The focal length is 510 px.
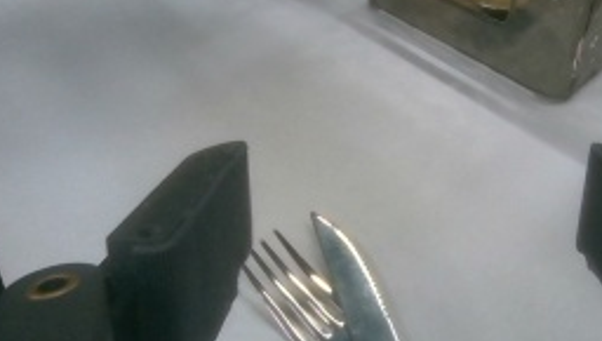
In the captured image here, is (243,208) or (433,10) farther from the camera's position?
(433,10)

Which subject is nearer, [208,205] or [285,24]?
[208,205]

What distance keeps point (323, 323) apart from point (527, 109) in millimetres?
146

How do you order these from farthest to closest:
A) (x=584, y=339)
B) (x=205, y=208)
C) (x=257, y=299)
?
(x=257, y=299)
(x=584, y=339)
(x=205, y=208)

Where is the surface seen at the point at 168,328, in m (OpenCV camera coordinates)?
(-0.017, 0.021, 0.072)

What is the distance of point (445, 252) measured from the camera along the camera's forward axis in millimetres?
201

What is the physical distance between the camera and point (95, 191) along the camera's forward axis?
25.9 cm

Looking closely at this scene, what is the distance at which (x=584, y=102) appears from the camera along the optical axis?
0.240 m

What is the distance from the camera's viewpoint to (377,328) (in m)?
0.183

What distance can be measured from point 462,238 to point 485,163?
4.3cm

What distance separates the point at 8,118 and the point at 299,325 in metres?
0.220

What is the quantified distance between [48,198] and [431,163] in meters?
0.183

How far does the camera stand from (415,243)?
20.6 cm

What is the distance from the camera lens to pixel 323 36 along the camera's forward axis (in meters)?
0.315

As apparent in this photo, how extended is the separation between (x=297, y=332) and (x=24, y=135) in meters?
0.199

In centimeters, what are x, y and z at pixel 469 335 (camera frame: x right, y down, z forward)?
(6.0, 5.8, 17.8)

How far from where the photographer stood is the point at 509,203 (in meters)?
0.210

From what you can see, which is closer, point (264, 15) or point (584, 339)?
point (584, 339)

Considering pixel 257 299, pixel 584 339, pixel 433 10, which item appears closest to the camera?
pixel 584 339

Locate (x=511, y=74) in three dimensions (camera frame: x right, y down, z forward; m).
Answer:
(0.110, -0.050, 0.254)

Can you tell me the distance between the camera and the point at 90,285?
69mm

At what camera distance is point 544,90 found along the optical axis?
0.241 meters

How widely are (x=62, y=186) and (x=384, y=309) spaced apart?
17.1 centimetres
